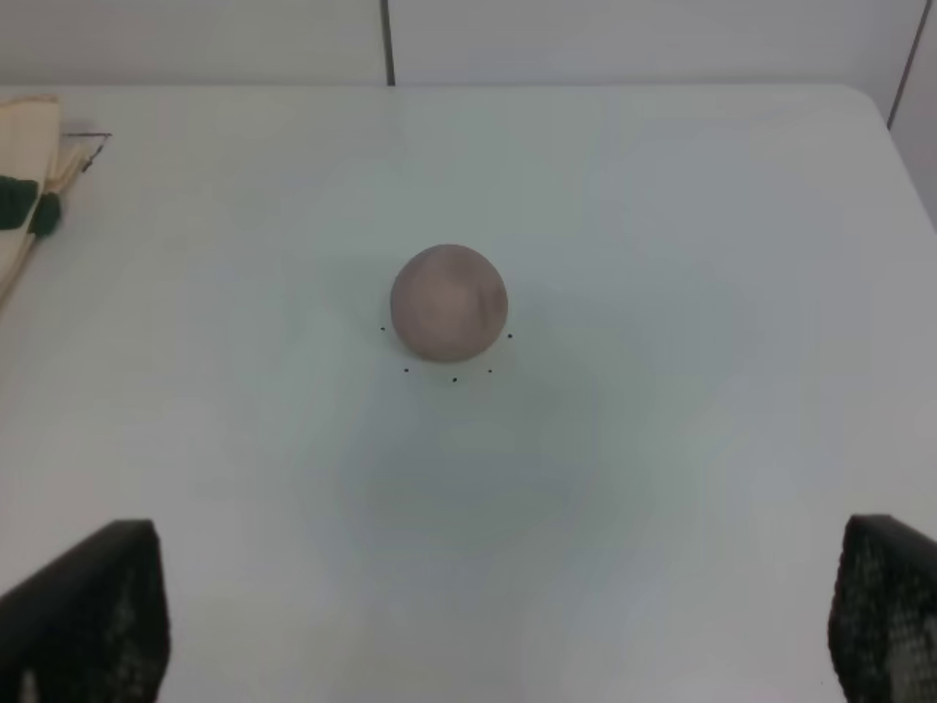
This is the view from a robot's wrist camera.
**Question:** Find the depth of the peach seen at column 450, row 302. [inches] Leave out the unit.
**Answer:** 18.7

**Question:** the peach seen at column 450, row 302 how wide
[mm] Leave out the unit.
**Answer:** 65

